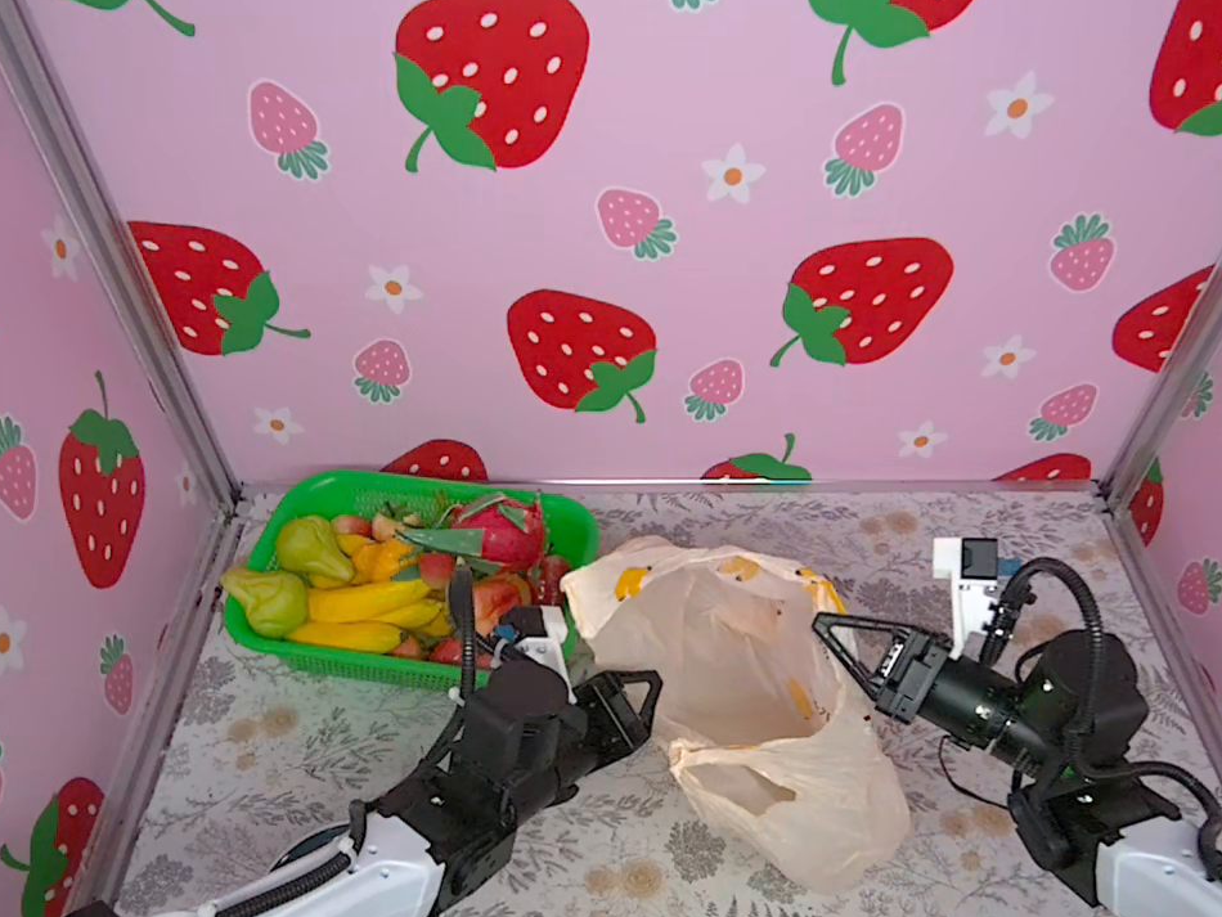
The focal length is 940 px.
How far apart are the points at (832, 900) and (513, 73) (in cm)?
83.8
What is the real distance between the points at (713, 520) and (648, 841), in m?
0.45
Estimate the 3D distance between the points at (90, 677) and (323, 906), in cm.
61.4
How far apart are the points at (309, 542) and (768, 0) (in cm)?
70.6
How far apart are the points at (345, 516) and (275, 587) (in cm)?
16.4
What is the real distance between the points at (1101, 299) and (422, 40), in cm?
77.6
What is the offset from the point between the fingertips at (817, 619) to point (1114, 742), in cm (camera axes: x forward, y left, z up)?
-13.5, -16.6, -7.5
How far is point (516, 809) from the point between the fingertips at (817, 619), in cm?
27.8
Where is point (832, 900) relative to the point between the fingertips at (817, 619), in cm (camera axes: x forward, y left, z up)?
14.4, -4.4, -27.4
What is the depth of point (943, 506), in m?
1.23
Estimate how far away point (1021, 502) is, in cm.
124.1
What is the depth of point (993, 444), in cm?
123.5
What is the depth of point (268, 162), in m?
0.94
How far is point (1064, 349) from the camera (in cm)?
112.4
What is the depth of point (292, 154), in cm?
93.8
